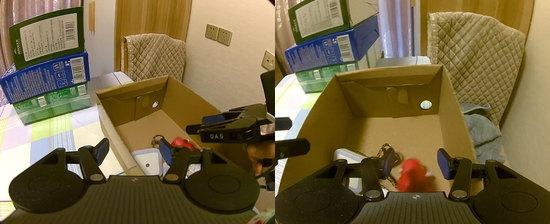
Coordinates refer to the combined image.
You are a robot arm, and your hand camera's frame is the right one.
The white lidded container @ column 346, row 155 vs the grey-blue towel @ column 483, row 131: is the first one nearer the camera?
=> Yep.
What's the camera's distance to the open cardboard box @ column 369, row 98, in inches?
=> Roughly 11.7 in from the viewpoint.
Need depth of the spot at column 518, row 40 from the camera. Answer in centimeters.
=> Roughly 42.2 cm from the viewpoint.
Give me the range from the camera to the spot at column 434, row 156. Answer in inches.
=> 10.5 in or so.
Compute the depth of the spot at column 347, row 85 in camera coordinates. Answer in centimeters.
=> I'd estimate 26.9 cm.
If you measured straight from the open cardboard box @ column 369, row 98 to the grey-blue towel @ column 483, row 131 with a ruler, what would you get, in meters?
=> That's roughly 0.442 m.
